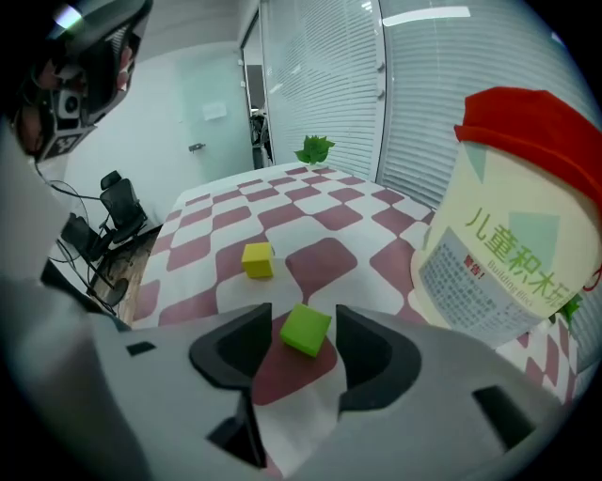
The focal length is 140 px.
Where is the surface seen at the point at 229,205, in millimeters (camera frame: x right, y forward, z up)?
(-185, 334, 84)

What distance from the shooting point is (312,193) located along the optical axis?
353 millimetres

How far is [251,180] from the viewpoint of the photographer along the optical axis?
0.482m

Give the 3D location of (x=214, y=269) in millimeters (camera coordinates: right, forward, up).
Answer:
(-124, 180, -44)

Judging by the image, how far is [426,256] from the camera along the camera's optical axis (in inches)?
5.42

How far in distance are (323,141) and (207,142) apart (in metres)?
2.081

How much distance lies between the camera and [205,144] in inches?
62.66

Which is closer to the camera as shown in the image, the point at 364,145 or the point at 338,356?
the point at 338,356

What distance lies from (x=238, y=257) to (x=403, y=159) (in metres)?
0.555

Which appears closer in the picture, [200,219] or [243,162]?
[200,219]

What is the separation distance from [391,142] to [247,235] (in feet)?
1.776

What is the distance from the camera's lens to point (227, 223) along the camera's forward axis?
270 mm

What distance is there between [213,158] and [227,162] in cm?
21.1

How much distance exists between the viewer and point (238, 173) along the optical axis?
202.3 centimetres

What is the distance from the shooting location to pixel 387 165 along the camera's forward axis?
1.469ft

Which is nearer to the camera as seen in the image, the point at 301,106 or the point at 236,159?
the point at 301,106

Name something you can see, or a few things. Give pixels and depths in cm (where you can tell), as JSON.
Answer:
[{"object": "yellow block", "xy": [259, 258], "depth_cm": 15.2}, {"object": "red-rimmed container", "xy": [513, 234]}, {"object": "green block", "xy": [306, 328], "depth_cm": 9.7}]

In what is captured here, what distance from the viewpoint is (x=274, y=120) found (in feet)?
3.364
